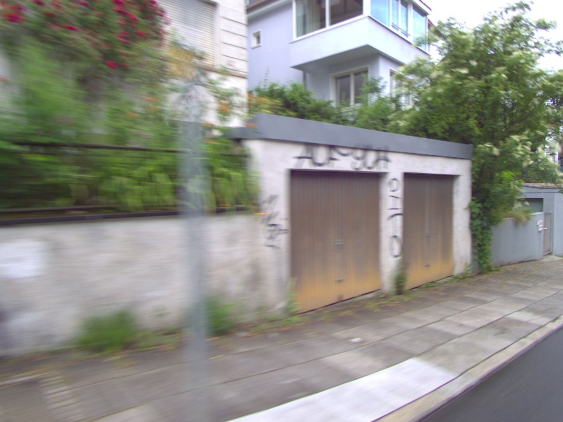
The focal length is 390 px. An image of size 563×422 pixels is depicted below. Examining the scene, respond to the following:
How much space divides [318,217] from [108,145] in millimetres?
2993

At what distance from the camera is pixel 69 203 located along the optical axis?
3.90m

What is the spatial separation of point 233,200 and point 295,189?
3.22 ft

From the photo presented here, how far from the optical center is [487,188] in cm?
915

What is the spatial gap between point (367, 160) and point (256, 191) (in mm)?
2126

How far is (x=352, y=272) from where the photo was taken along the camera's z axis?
630 cm

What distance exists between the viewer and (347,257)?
6209mm

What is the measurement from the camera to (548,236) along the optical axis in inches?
523

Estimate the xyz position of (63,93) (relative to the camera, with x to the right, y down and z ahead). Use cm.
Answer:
(-196, -101, 364)

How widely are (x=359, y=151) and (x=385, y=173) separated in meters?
0.89

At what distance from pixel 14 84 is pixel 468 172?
8251mm

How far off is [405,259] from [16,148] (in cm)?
583

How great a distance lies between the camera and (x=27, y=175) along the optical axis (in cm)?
367

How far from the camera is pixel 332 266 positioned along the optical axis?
595 cm

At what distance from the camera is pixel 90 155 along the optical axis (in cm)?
414

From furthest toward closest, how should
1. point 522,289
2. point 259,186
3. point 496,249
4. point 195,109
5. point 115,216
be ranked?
1. point 496,249
2. point 522,289
3. point 259,186
4. point 115,216
5. point 195,109

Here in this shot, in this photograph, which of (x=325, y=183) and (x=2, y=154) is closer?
(x=2, y=154)

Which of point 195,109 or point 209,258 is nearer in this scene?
point 195,109

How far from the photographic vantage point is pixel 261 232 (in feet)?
16.5

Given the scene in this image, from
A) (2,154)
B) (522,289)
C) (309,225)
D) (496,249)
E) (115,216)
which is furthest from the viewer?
(496,249)

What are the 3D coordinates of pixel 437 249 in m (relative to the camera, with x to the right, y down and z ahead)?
(3.26, 0.78, 8.08)

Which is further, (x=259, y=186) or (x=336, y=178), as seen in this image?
(x=336, y=178)

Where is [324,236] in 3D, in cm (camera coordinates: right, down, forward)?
(65, 37, 588)
